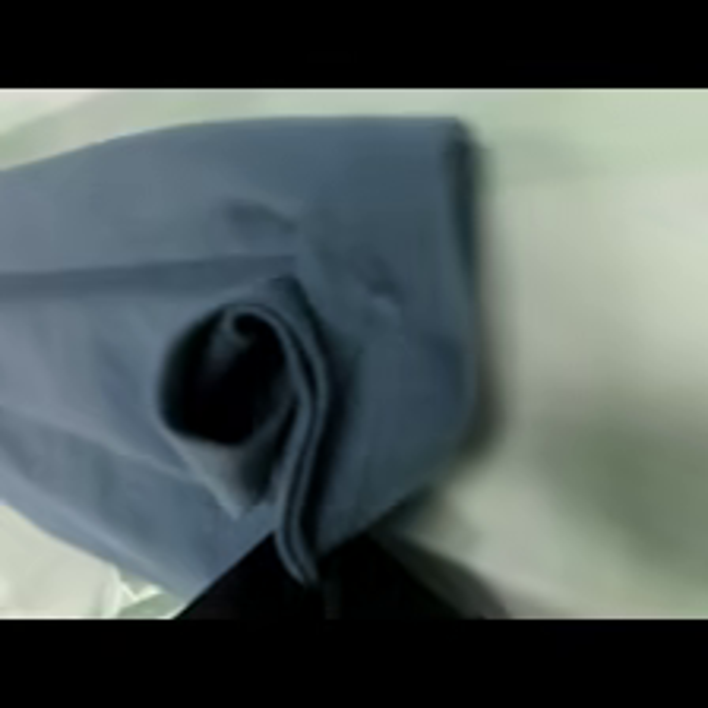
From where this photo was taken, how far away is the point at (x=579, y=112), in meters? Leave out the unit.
0.110
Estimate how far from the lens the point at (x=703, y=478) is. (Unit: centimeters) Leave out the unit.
12.8
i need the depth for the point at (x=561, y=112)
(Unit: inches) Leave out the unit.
4.4
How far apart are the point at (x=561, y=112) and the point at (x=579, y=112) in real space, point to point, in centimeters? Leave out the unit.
0.3
